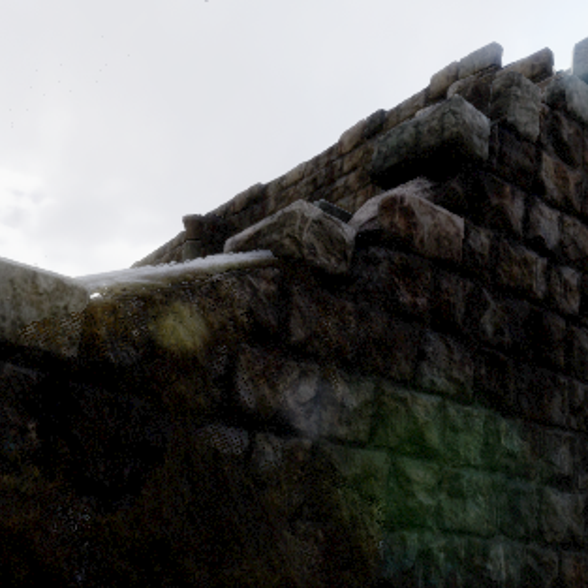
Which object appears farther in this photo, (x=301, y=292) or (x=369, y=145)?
(x=369, y=145)

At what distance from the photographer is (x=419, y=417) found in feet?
12.2

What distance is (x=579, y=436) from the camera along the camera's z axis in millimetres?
4608

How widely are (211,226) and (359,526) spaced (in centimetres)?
1128

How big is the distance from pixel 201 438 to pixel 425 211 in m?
2.11

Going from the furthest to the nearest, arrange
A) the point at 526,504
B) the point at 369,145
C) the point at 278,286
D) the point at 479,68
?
the point at 369,145
the point at 479,68
the point at 526,504
the point at 278,286

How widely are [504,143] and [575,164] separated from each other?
848 millimetres

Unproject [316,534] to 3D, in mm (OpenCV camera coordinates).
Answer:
(119, 1260, 3054)

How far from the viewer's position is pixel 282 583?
288 centimetres

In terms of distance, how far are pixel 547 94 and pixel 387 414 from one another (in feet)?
10.6

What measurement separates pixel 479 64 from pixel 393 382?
656cm

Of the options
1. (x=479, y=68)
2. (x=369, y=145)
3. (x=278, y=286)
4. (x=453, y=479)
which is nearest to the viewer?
(x=278, y=286)

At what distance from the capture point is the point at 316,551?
307 centimetres

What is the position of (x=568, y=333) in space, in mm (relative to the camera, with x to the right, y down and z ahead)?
(2039, 314, 4717)

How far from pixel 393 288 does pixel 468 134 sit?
1280mm

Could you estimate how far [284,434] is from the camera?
3082 mm

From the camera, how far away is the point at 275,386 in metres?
3.09

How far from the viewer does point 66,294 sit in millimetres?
2560

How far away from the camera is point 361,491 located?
333cm

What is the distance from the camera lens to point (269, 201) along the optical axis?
1274 centimetres

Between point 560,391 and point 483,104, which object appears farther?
point 483,104

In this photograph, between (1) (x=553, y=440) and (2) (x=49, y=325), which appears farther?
(1) (x=553, y=440)

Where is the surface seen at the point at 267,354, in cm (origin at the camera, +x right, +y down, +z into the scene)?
(-14, 32, 311)
